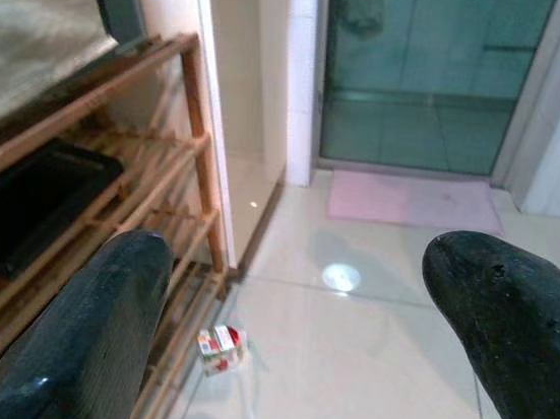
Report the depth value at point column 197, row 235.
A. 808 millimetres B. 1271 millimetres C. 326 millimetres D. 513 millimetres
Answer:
A. 808 millimetres
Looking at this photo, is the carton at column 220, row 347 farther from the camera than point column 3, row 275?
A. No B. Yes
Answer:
B. Yes
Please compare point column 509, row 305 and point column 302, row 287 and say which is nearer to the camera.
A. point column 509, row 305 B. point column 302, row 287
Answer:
A. point column 509, row 305
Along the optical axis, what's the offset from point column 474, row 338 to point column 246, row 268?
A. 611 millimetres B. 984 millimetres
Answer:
B. 984 millimetres
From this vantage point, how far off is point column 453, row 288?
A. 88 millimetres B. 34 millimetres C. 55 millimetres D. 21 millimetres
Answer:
A. 88 millimetres
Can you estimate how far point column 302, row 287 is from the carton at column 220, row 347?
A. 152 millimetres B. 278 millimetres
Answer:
B. 278 millimetres
